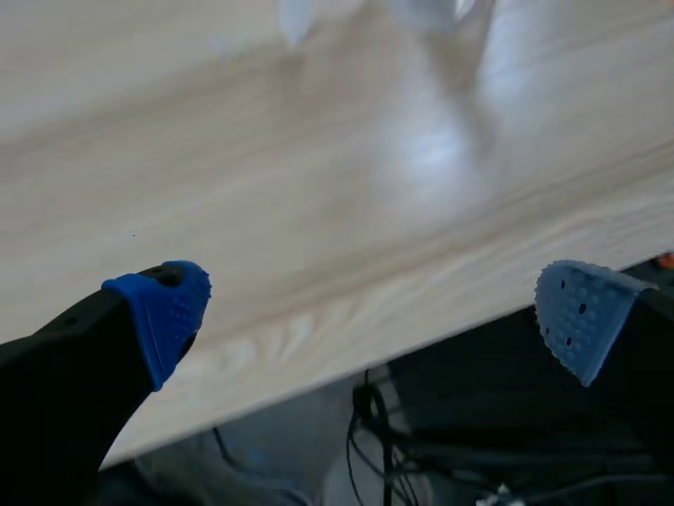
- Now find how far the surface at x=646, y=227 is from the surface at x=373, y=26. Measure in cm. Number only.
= 18.9
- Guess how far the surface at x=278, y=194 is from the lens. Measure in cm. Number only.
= 23.1
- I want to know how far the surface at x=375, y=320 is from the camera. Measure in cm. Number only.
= 21.3
